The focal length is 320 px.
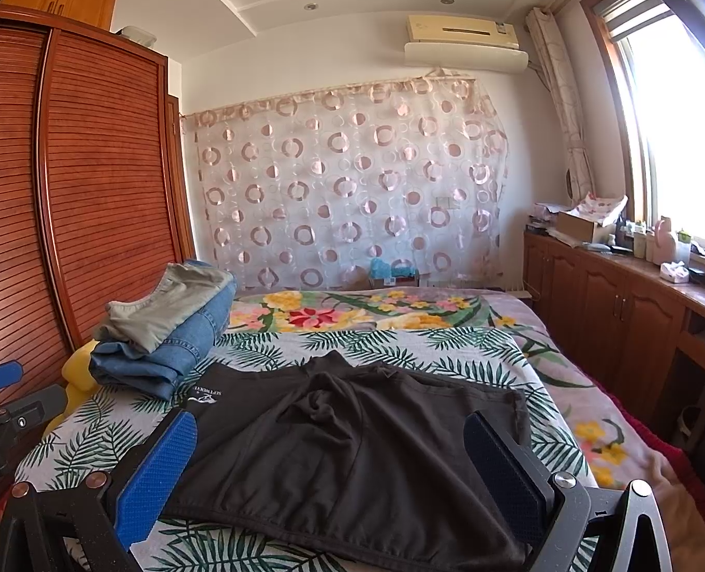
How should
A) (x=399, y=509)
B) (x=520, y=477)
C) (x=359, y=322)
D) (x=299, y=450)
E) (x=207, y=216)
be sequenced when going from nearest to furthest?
(x=520, y=477) → (x=399, y=509) → (x=299, y=450) → (x=359, y=322) → (x=207, y=216)

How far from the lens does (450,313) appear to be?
3.961ft

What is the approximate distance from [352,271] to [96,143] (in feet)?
5.682

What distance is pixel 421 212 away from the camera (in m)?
2.062

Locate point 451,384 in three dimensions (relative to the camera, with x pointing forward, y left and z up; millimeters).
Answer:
(327, -108, -103)

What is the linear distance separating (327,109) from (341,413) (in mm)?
2143

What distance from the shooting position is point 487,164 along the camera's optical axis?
1901mm

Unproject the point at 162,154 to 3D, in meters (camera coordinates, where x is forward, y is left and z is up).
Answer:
(1.216, 0.845, 0.633)

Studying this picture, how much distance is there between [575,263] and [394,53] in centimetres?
174.1

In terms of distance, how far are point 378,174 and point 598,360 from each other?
1.674 m

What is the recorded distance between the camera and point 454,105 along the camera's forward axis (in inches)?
72.68

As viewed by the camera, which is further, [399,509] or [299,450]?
[299,450]

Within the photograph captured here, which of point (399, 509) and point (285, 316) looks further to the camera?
point (285, 316)

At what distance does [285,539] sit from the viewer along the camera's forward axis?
15.6 cm

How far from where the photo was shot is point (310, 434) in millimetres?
262

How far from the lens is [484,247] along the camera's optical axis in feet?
6.633

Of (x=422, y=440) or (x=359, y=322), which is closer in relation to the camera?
(x=422, y=440)

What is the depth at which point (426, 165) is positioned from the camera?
1.979 meters

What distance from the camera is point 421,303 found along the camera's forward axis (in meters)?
1.332

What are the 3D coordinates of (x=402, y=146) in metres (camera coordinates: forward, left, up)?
(1.973, -0.337, 0.915)

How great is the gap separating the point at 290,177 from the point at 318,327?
1.363 metres

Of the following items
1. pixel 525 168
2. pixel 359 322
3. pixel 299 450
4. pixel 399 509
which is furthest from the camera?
pixel 525 168

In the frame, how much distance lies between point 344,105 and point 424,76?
0.584 metres
